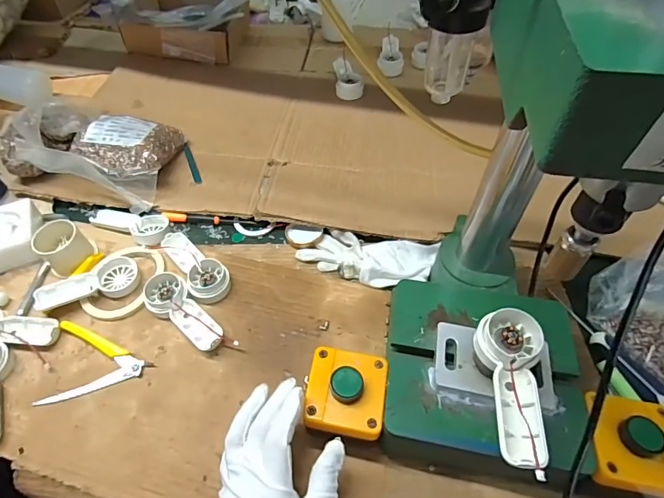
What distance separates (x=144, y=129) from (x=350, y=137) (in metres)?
0.307

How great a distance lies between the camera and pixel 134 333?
18.38 inches

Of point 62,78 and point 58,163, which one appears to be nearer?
point 58,163

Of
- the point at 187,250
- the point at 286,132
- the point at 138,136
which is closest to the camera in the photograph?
the point at 187,250

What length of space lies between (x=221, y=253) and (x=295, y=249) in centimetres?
9.5

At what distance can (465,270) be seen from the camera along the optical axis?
1.485 ft

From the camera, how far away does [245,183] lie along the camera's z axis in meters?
0.593

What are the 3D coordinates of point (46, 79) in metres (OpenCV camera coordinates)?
(-0.505, -0.300, 0.717)

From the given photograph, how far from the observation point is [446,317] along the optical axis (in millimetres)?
417

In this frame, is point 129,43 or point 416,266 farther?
point 129,43

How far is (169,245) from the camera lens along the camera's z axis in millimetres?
522

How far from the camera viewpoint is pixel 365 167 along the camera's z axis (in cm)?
61.7

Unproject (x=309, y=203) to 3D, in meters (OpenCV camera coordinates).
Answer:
(-0.030, -0.062, 0.568)

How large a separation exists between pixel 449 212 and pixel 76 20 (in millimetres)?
955

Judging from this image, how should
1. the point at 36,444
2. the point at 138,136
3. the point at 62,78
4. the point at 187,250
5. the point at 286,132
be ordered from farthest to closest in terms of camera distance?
the point at 62,78
the point at 286,132
the point at 138,136
the point at 187,250
the point at 36,444

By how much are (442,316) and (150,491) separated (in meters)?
0.309

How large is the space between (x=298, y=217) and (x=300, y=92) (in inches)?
12.34

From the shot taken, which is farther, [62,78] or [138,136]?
[62,78]

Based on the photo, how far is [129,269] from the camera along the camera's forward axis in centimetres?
50.9

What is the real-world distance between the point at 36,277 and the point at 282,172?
0.342 meters

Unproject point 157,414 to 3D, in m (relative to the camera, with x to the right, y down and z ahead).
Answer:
(-0.173, 0.163, 0.419)

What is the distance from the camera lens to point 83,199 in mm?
571

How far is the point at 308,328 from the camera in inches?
18.48
